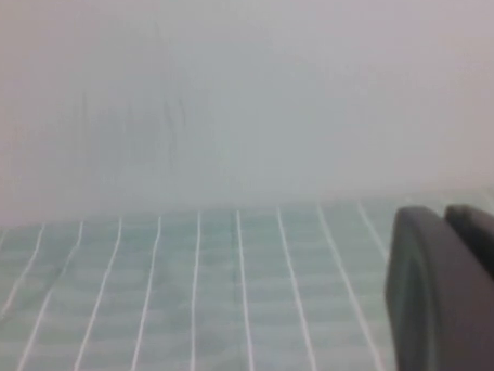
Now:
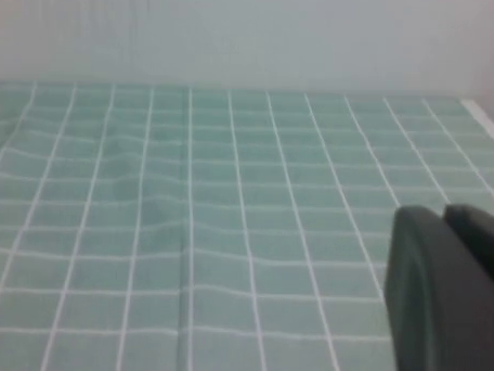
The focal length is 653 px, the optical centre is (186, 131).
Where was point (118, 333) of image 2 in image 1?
out of view
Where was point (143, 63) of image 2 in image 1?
[188, 188]
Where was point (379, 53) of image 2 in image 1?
[429, 151]
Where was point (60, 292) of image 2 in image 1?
out of view
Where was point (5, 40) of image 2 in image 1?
[52, 180]
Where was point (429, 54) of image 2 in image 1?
[482, 147]
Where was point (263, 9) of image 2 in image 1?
[301, 119]
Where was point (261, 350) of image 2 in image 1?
out of view
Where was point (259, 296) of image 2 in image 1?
out of view
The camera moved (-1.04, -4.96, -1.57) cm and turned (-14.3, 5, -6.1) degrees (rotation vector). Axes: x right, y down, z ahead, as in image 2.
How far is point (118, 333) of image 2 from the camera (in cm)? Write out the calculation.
Same point in image 1: out of view, so can't triangulate
Depth by eye ≈ 44.5 cm
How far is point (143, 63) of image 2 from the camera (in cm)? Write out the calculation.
Same point in image 1: (188, 188)
Lens distortion: small
With the camera's turn undone = (188, 188) rotated by (14.3, -5, 6.1) degrees = (133, 21)
Disparity in y = 21 - 63 = -42 px
Pixels from centre = 21 - 131 = -110 px
Depth = (focal length * move down - pixels from centre * move ahead) / disparity = (653 * (-4.96) - (-110) * (-1.57)) / (-42) = (-3238.88 - 172.7) / (-42) = -3411.58 / (-42) = 81.2 cm
